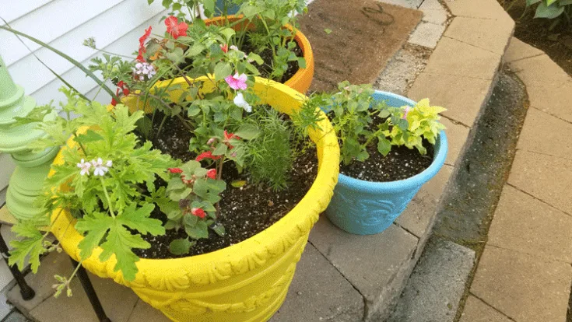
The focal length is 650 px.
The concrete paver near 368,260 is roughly 0.17 m across.
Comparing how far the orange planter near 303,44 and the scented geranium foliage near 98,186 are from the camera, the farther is the orange planter.
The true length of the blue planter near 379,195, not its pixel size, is 0.31 m.
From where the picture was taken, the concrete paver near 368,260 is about 1.55 m away.
